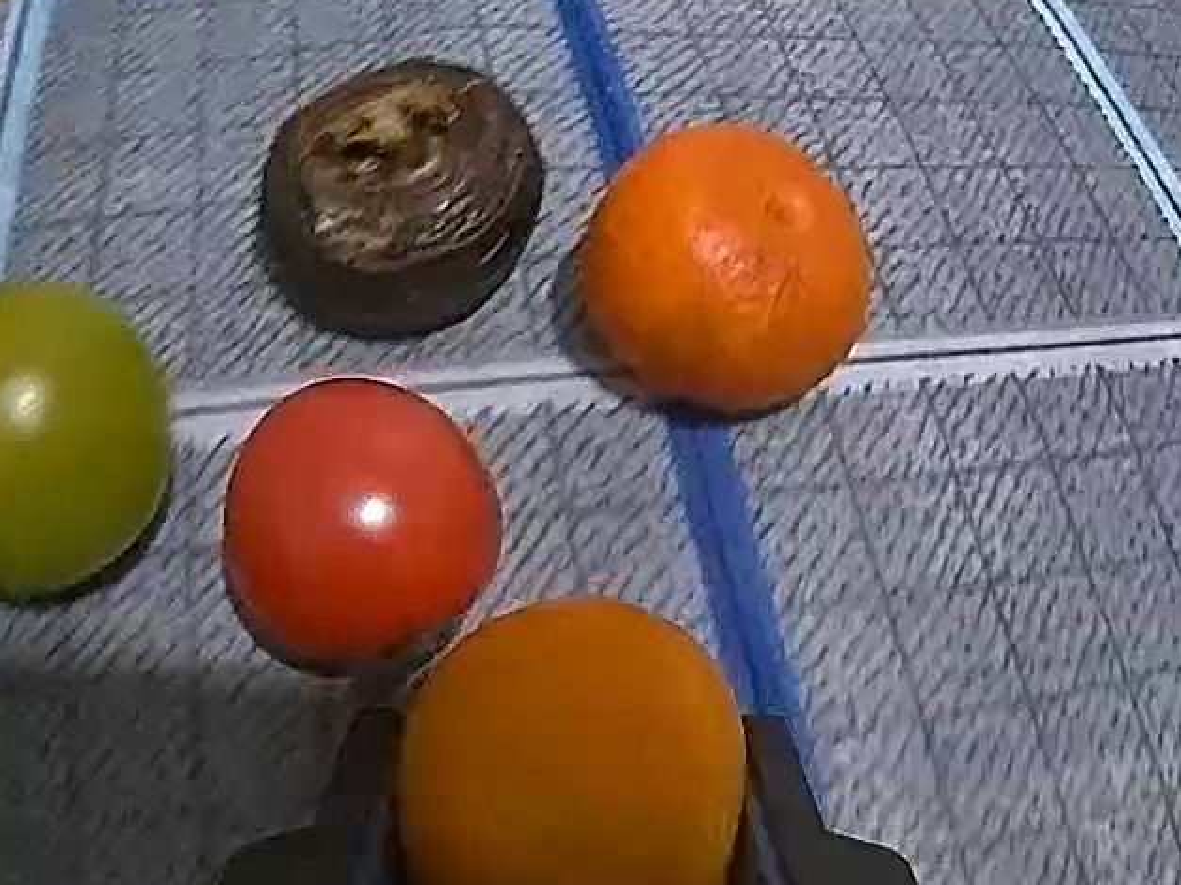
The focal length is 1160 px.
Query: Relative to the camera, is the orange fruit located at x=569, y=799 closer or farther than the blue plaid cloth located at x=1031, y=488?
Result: Closer.
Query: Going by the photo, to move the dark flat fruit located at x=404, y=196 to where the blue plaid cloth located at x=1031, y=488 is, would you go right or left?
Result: Right.
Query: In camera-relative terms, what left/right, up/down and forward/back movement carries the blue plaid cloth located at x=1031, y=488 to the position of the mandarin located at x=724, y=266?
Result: 1.9 in left, then 1.1 in up, then 0.7 in back.
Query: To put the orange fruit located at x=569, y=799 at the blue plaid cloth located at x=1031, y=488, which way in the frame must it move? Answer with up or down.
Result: Up.
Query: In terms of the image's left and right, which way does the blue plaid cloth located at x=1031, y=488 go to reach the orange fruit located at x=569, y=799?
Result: Left.
